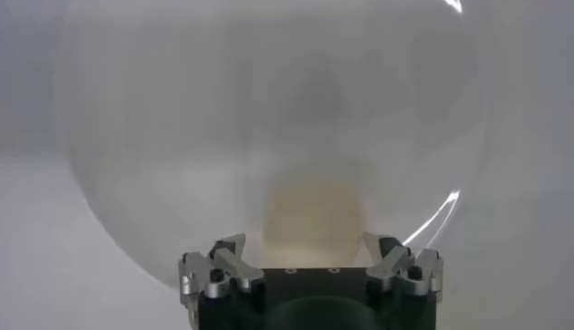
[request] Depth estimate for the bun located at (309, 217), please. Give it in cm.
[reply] Roughly 24.2 cm.
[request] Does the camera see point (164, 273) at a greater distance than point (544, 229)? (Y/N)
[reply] N.
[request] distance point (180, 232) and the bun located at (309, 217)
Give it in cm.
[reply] Roughly 10.2 cm.
